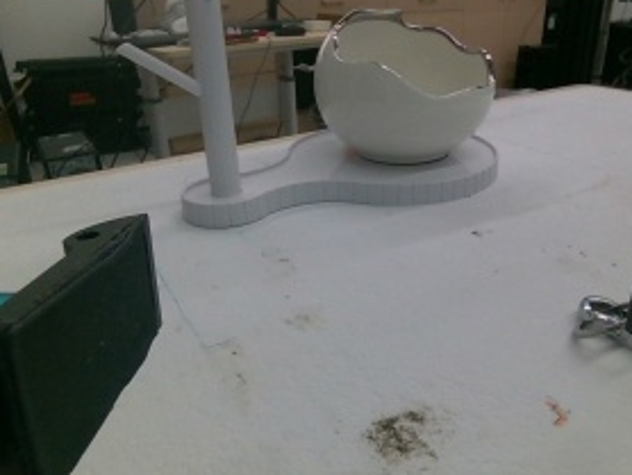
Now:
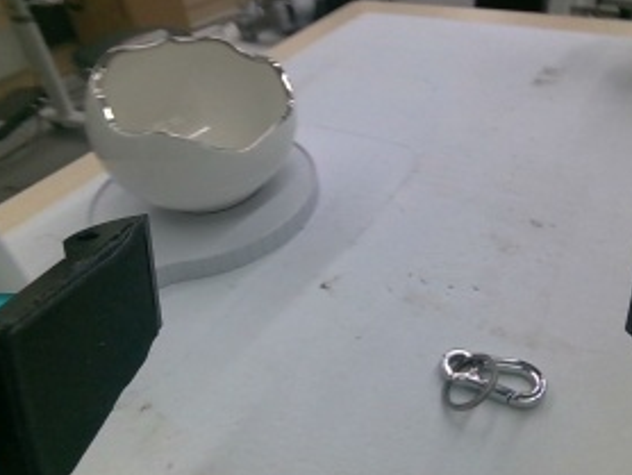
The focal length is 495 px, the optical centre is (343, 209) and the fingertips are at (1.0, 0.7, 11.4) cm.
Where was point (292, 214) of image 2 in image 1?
[463, 177]
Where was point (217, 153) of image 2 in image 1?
[412, 92]
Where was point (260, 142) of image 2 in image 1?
[452, 96]
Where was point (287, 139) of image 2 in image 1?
[477, 113]
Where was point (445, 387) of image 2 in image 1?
[579, 326]
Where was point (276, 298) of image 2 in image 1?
[425, 230]
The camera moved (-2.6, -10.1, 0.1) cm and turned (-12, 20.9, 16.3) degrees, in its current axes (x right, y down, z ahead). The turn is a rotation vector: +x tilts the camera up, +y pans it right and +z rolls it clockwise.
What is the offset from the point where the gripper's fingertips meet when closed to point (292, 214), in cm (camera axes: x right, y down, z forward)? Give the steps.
Same point in image 1: (463, 177)
Lens distortion: small
Without the rotation = (463, 177) rotated by (12, -20.9, -16.3) degrees = (253, 64)
Shift in y = 64 - 214 = -150 px
Pixels from centre = 64 - 209 = -145 px
Depth = (focal length * move down - pixels from centre * move ahead) / shift = (495 * (-10.1) - (-145) * 0.1) / (-150) = (-4999.5 - (-14.5)) / (-150) = -4985 / (-150) = 33.2 cm
Right of the camera = (x - centre x) * depth / focal length = (292 - 343) * 33.2 / 495 = -3.4 cm
Down from the camera = (y - centre y) * depth / focal length = (214 - 209) * 33.2 / 495 = 0.3 cm
From the fingertips = (right, down, depth) - fingertips = (-3.4, 0.3, 33.2) - (1.0, 0.7, 11.4) = (-4.4, -0.4, 21.8) cm
Between the fingers? no
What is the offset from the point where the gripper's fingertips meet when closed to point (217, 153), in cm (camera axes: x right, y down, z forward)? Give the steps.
Same point in image 1: (412, 92)
Lens distortion: small
Without the rotation = (412, 92) rotated by (12, -20.9, -16.3) degrees = (173, -20)
Shift in y = -20 - 153 = -173 px
Pixels from centre = -20 - 209 = -229 px
Depth = (focal length * move down - pixels from centre * move ahead) / shift = (495 * (-10.1) - (-229) * 0.1) / (-173) = (-4999.5 - (-22.9)) / (-173) = -4976.6 / (-173) = 28.8 cm
Right of the camera = (x - centre x) * depth / focal length = (217 - 343) * 28.8 / 495 = -7.3 cm
Down from the camera = (y - centre y) * depth / focal length = (153 - 209) * 28.8 / 495 = -3.3 cm
From the fingertips = (right, down, depth) - fingertips = (-7.3, -3.3, 28.8) - (1.0, 0.7, 11.4) = (-8.3, -4.0, 17.4) cm
Between the fingers? no
